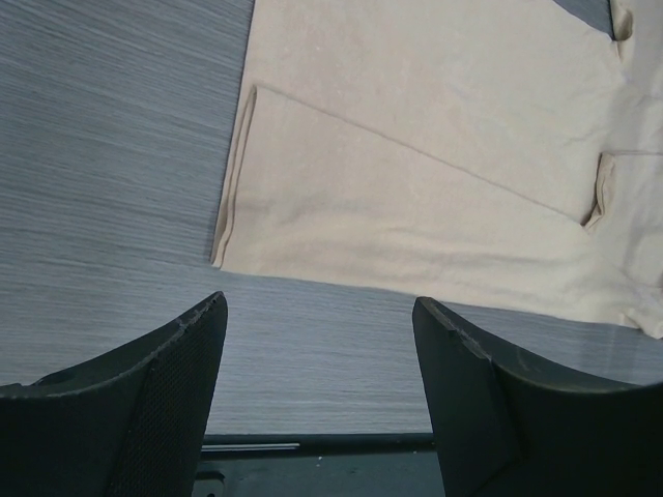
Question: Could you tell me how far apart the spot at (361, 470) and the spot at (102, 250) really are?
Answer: approx 0.300 metres

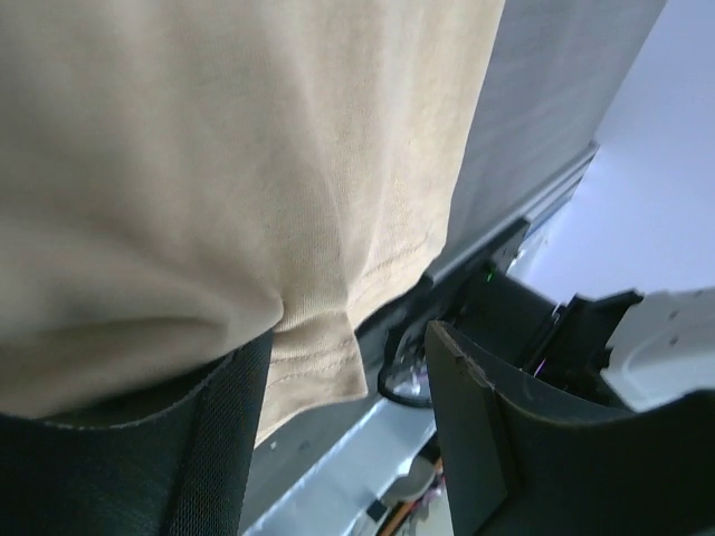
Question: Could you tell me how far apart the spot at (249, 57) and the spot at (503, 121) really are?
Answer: approx 0.178 metres

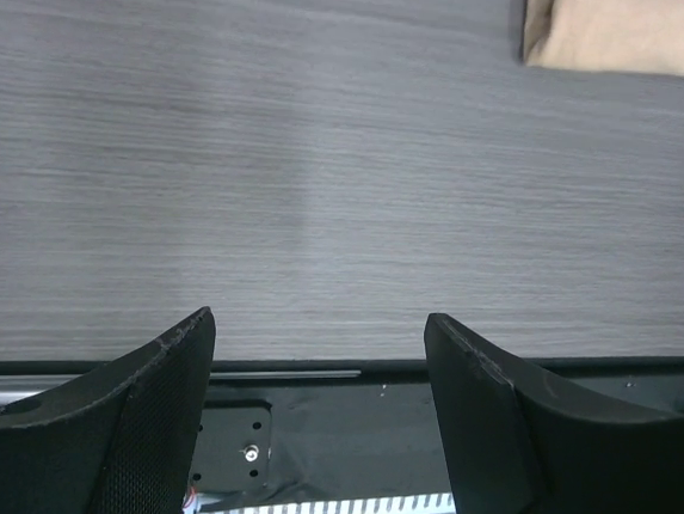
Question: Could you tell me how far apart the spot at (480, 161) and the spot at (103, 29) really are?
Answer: approx 0.242 metres

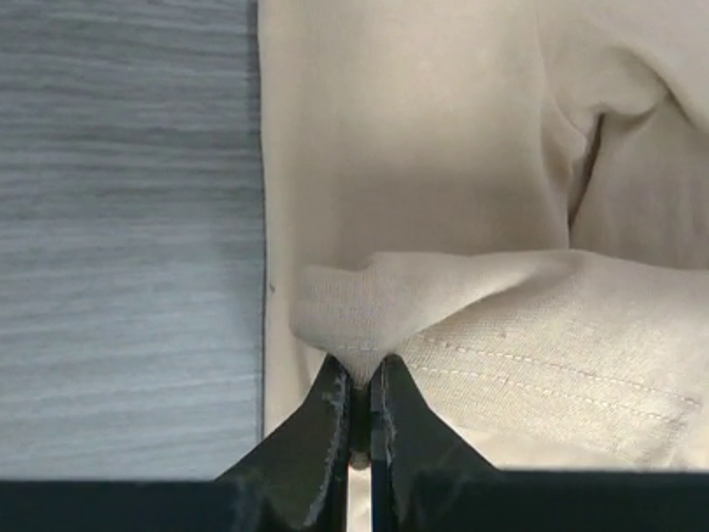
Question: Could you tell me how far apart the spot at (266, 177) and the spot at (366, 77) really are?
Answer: approx 0.038 metres

